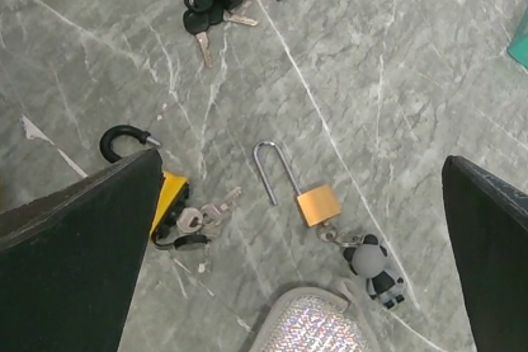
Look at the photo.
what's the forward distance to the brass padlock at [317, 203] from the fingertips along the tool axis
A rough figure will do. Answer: 110 mm.
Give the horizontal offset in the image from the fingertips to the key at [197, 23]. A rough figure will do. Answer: 104 mm to the left.
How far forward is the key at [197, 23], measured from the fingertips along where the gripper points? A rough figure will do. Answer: 244 mm.
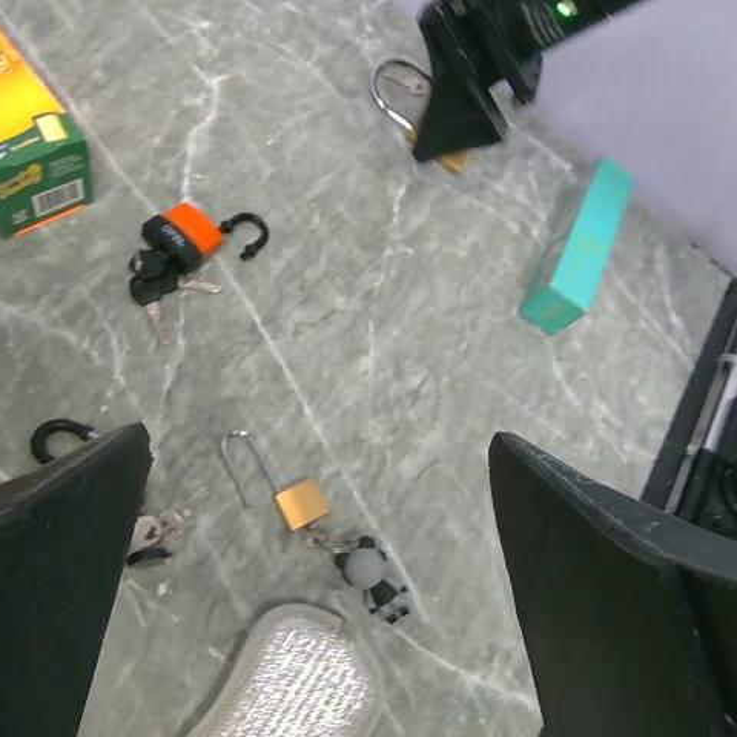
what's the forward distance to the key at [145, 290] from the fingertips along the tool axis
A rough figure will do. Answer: 232 mm.
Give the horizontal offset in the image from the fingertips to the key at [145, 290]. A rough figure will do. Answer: 137 mm to the left.
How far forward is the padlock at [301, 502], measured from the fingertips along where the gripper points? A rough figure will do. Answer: 105 mm.
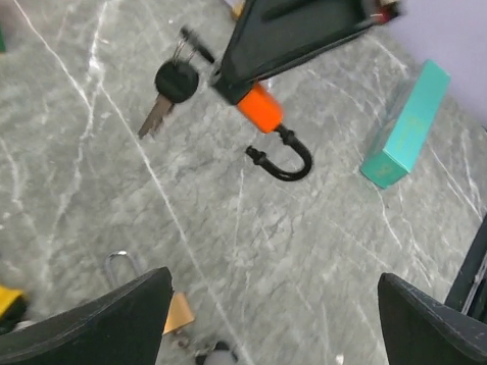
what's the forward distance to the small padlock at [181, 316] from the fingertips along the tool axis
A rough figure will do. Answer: 70 mm.
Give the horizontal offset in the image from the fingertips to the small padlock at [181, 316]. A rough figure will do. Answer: 83 mm to the left.
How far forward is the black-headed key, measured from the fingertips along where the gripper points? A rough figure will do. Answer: 135 mm.
